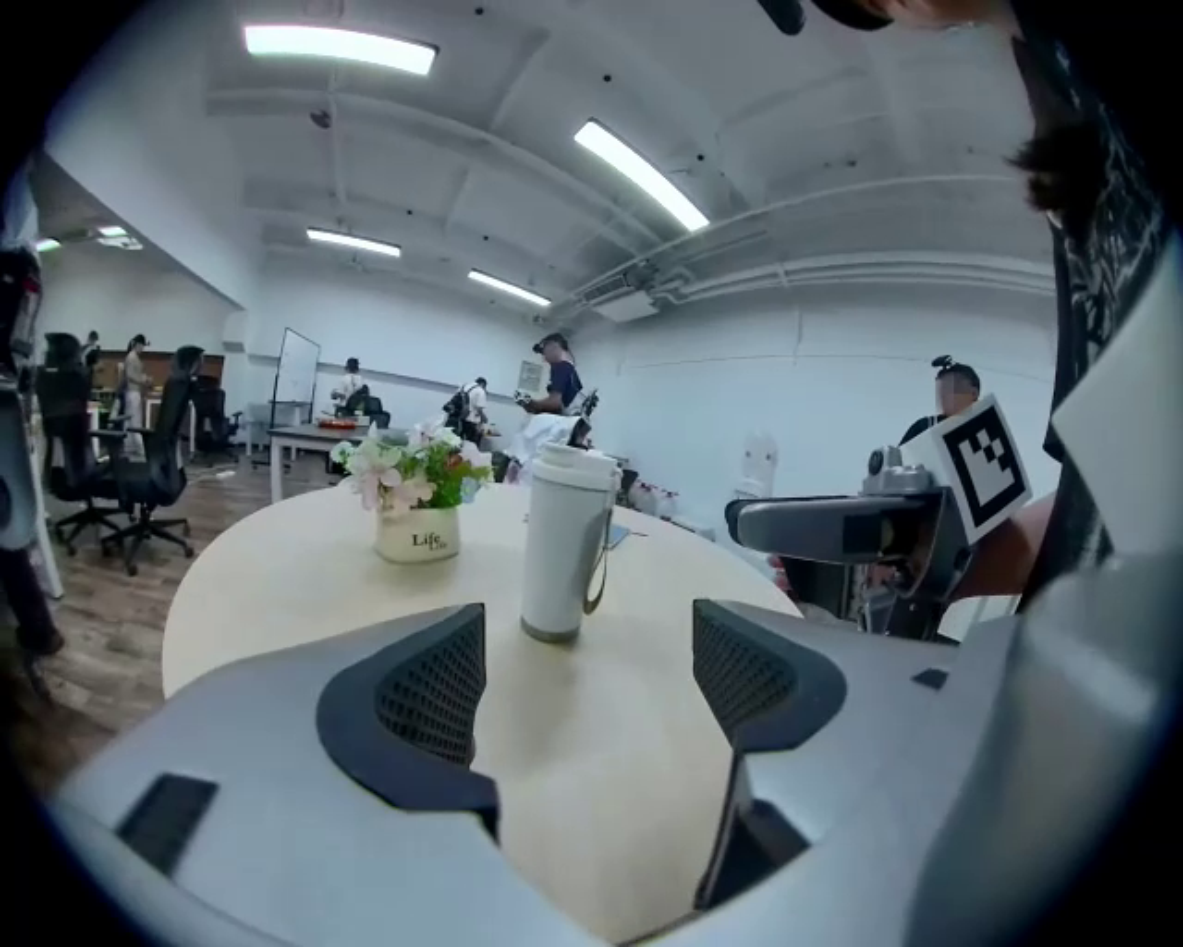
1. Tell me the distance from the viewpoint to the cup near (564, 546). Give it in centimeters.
Its depth is about 25 cm.
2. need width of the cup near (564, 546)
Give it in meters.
0.07 m, roughly.
